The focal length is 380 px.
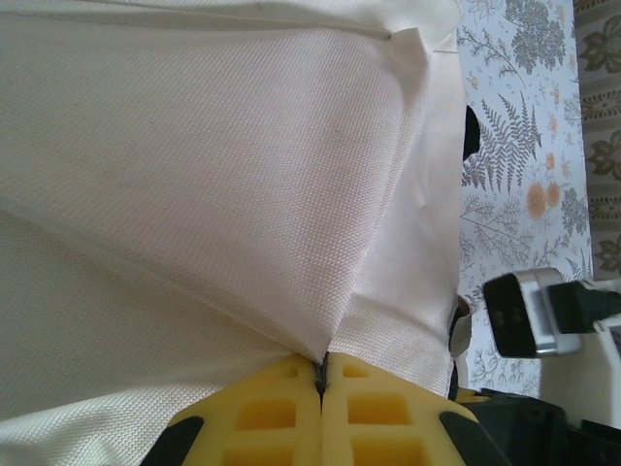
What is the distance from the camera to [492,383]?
0.380 metres

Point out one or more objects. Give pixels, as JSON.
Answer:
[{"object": "beige fabric", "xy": [243, 194]}]

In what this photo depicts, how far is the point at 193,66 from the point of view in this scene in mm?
144

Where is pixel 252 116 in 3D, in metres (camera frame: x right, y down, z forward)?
(-0.024, -0.046, 0.147)

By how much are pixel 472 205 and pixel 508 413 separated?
237 mm

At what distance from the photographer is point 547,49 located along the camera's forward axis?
1.393ft

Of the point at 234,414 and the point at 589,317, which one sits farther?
the point at 589,317

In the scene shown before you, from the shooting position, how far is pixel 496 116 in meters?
0.371

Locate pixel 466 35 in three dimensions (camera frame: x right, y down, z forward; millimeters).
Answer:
(139, -180, 341)

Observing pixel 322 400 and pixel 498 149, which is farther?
pixel 498 149

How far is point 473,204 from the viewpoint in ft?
1.160

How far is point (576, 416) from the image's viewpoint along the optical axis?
0.157m

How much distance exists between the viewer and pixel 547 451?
5.86 inches

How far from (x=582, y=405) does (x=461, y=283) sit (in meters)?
0.191

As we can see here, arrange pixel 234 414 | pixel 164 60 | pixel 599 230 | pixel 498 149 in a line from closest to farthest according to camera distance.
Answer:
1. pixel 234 414
2. pixel 164 60
3. pixel 498 149
4. pixel 599 230

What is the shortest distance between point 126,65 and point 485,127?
0.328 metres

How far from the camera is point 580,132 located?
0.476 metres

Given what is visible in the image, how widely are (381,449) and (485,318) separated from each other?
353 mm
